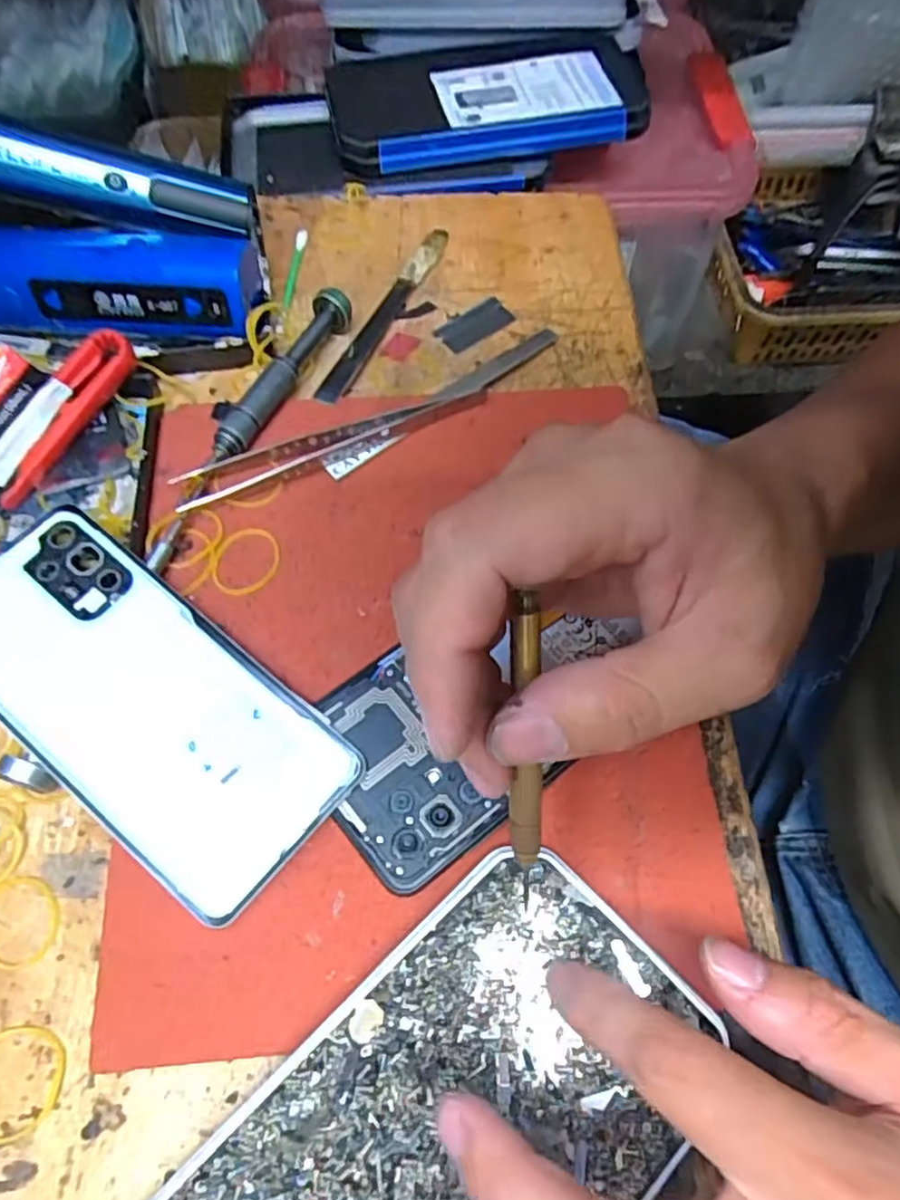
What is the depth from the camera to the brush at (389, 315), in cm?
32.3
